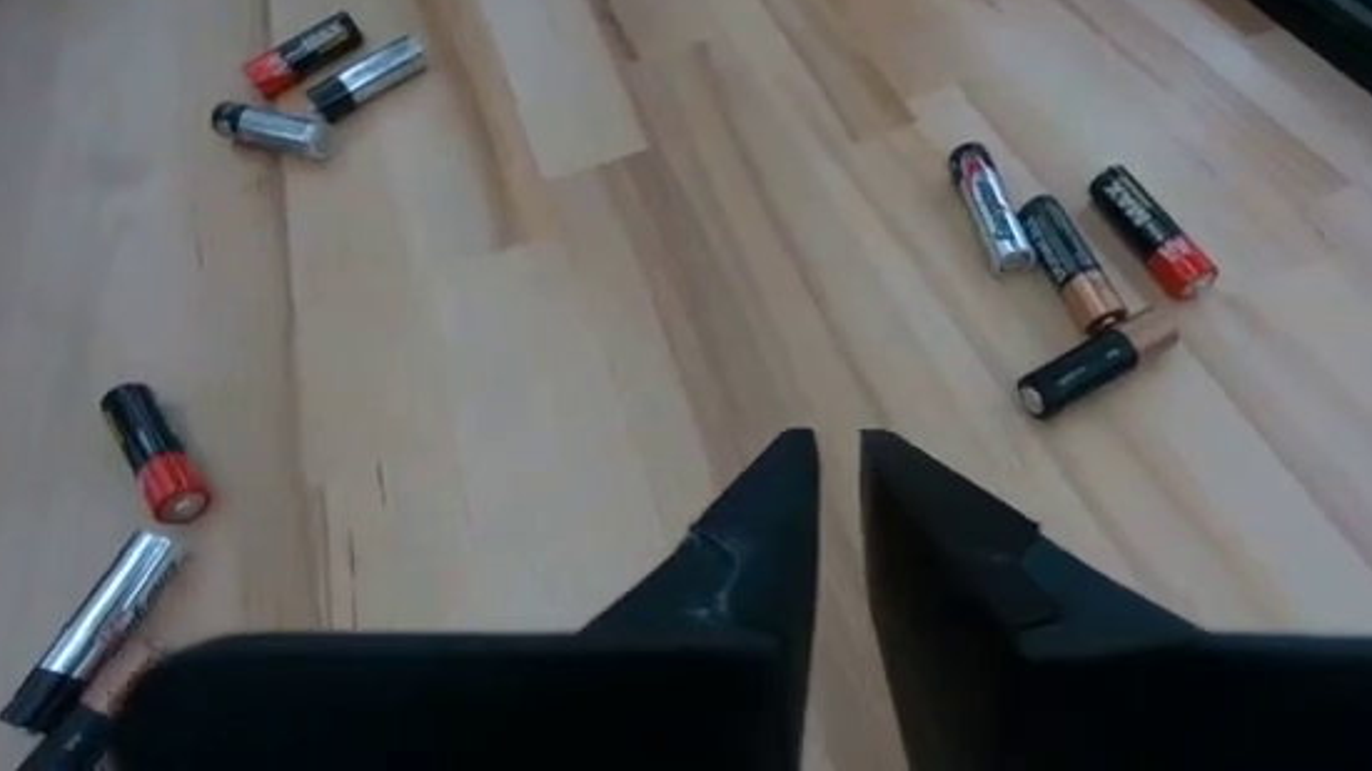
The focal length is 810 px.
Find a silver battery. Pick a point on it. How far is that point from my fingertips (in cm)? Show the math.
Where the fingertips would meet: pixel (831, 464), depth ≈ 10.9 cm
Silver battery: pixel (273, 130), depth ≈ 30.8 cm
Ahead = object depth - fingertip depth = 30.8 - 10.9 = 19.9 cm
Right of the fingertips ≈ -19.4 cm
Down from the fingertips ≈ -9.3 cm
Straight-line distance = sqrt(ahead^2 + right^2 + down^2) = sqrt(19.9^2 + (-19.4)^2 + (-9.3)^2) = 29.3 cm
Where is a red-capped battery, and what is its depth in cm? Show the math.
Pixel: (333, 36)
Edge pixels: (254, 83), (354, 22)
Span in the image = sqrt((354 - 254)^2 + (83 - 22)^2) = 117 px
Real span ≈ 4.8 cm
Depth = focal length * real span / span in the image = 810 * 4.8 / 117 = 33.2 cm
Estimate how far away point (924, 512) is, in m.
0.080
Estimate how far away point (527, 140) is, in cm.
31.1
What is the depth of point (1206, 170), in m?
0.280
